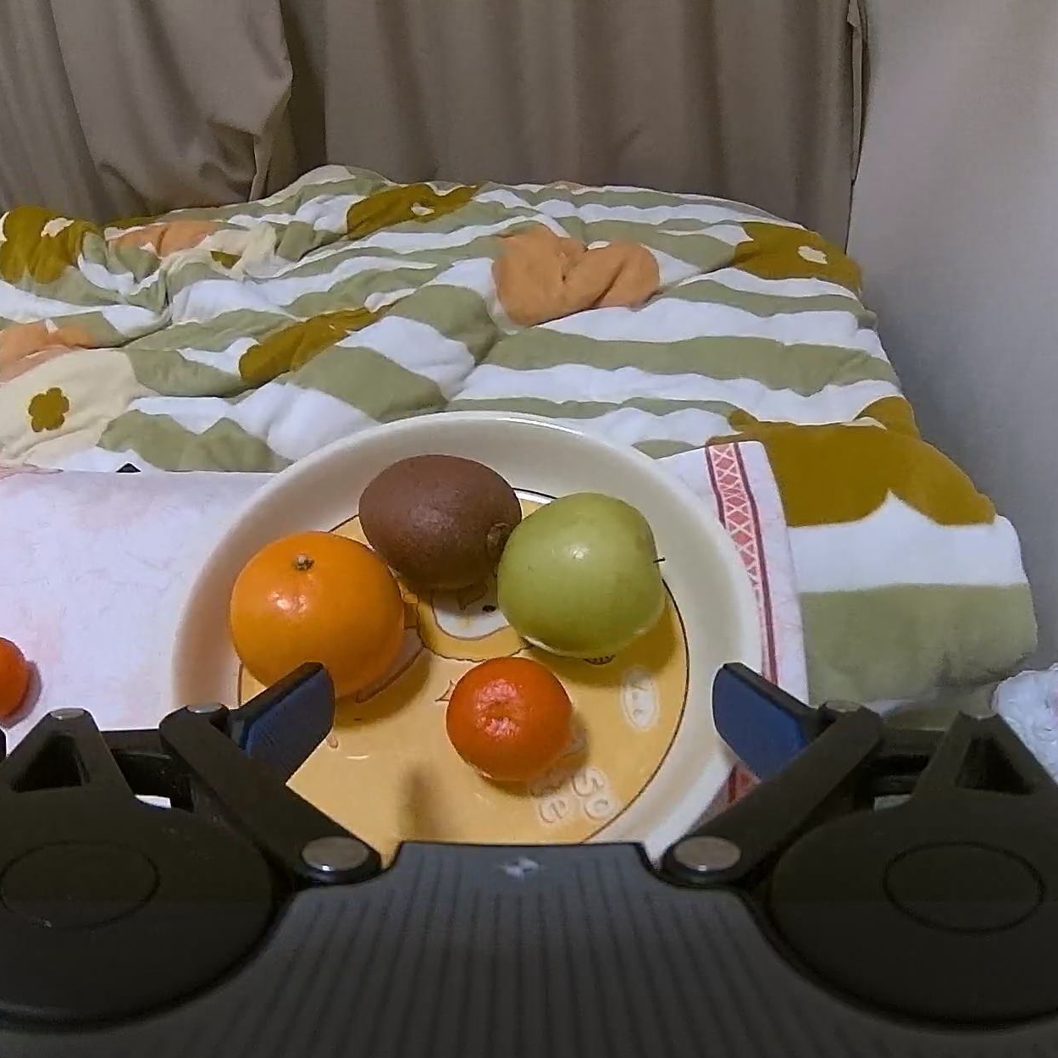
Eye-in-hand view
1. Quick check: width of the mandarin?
around 3.6 centimetres
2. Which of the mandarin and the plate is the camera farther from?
the plate
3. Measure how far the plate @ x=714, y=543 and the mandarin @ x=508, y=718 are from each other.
around 9.3 centimetres
